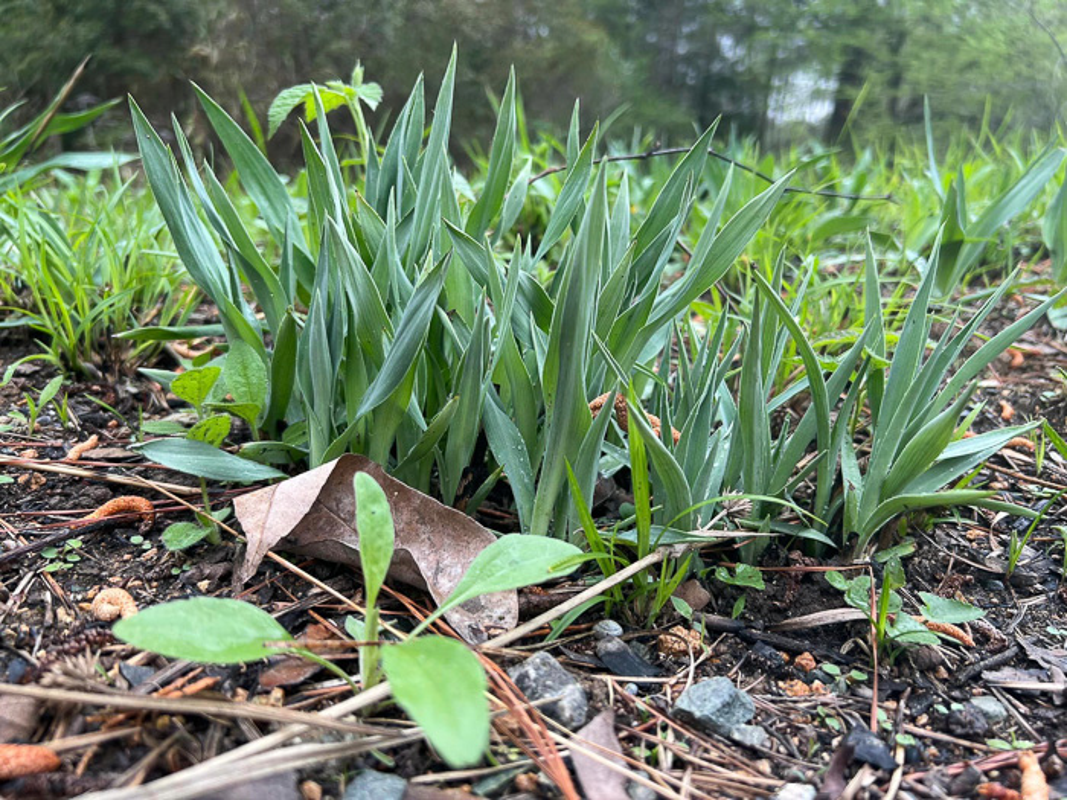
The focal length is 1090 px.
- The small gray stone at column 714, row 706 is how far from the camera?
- About 29.9 centimeters.
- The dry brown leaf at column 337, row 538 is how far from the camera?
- About 33.7 centimeters.
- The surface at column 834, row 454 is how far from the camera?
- About 36.7 centimeters.
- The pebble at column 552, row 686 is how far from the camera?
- About 29.9 centimeters.
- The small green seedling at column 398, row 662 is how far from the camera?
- About 25.9 centimeters.
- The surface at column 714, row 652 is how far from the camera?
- About 33.0 centimeters.
